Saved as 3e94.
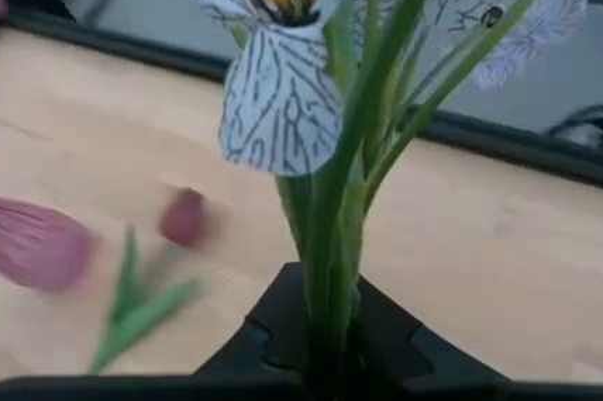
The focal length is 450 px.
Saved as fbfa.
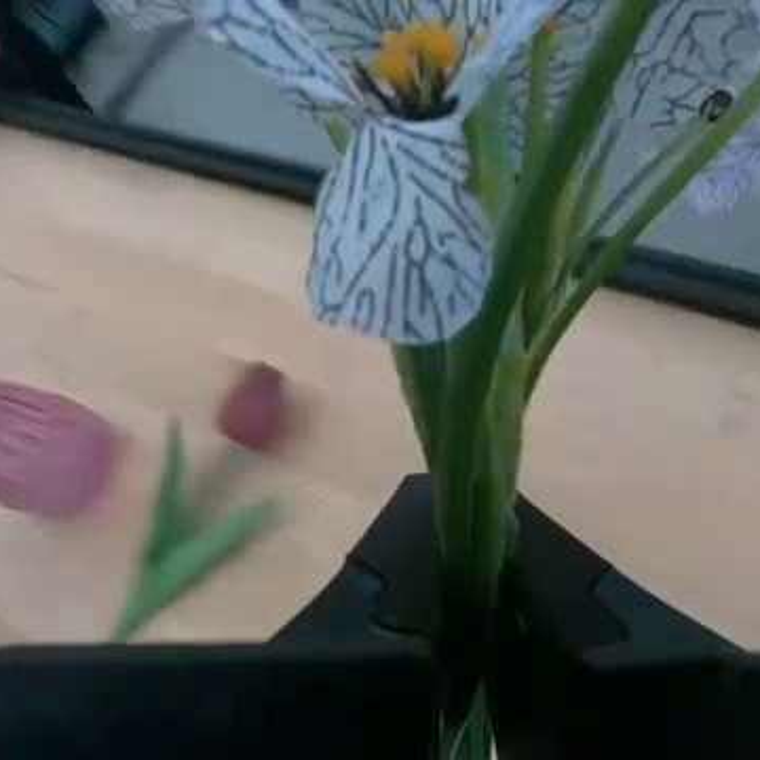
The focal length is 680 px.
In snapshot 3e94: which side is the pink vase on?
left
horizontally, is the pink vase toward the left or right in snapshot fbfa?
left
